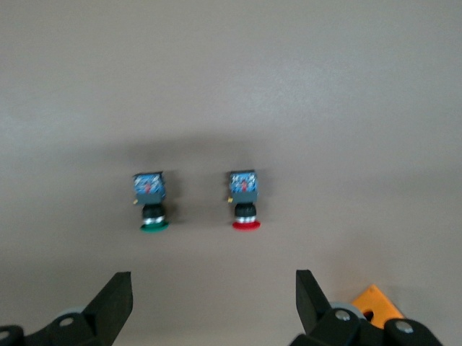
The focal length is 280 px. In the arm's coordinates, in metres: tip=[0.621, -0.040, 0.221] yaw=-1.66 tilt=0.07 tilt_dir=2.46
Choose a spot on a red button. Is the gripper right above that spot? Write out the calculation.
Red button: pixel (245, 201)
Going straight down, the gripper lands at: (229, 188)
Offset right in the image ≈ 0.022 m
Offset up in the image ≈ -0.011 m
Image right, in the arm's axes = (cos(yaw), sin(yaw)) = (cos(-1.66), sin(-1.66)) = (-0.089, -0.996)
Image up, in the arm's axes = (-sin(yaw), cos(yaw)) = (0.996, -0.089)
Move = offset right · image right + offset up · image up = 0.022 · (-0.089, -0.996) + (-0.011) · (0.996, -0.089) = (-0.013, -0.021) m
Goal = tip + move = (0.621, -0.040) + (-0.013, -0.021) = (0.608, -0.061) m
Length of the move = √((-0.013)² + (-0.021)²) = 0.025 m
Lined up (within 0.02 m)? 0.025 ≥ 0.02, so no
